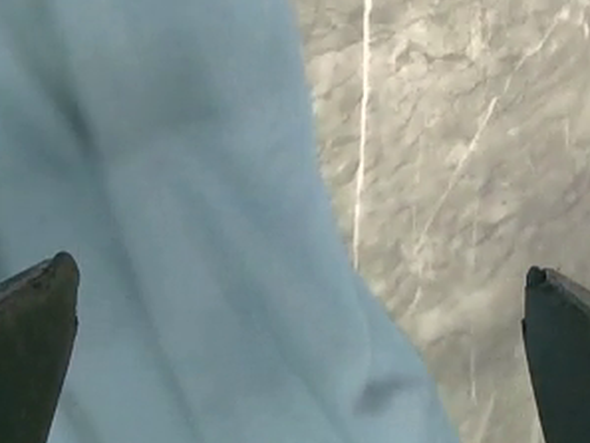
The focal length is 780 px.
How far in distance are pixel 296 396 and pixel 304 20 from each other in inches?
6.45

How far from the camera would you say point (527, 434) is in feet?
1.41

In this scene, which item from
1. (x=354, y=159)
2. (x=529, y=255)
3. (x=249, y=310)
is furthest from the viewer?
(x=529, y=255)

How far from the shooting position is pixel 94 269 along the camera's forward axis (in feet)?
0.95

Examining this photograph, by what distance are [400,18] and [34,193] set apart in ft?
0.60

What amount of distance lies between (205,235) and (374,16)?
129 millimetres

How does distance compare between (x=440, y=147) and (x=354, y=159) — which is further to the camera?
(x=440, y=147)

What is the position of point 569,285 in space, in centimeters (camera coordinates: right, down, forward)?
(4.6, 1.1, 12.9)

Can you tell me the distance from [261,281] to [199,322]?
3.1 centimetres

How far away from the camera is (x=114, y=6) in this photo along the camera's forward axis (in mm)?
289

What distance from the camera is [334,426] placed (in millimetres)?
359

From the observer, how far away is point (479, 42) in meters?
0.39

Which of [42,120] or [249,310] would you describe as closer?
[42,120]

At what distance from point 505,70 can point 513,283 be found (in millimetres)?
113

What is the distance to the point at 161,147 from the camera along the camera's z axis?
0.986ft

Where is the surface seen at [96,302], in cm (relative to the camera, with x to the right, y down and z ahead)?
(-7.3, 3.0, 29.1)

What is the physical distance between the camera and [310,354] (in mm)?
348

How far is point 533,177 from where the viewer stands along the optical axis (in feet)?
1.36

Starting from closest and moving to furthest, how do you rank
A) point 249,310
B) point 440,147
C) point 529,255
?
point 249,310 → point 440,147 → point 529,255

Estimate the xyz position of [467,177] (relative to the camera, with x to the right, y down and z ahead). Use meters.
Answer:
(0.088, -0.022, 0.390)

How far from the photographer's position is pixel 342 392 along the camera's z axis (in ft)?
1.18

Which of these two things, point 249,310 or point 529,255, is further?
point 529,255

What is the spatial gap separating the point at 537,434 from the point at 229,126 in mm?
255
